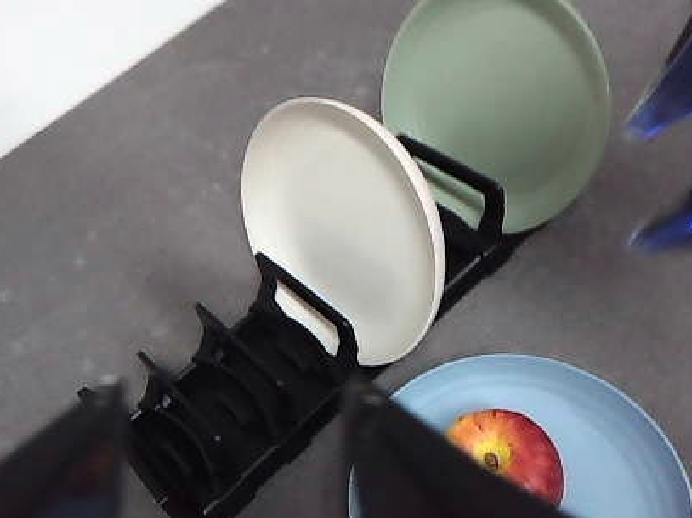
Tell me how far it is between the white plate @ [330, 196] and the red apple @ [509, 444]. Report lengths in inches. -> 8.2
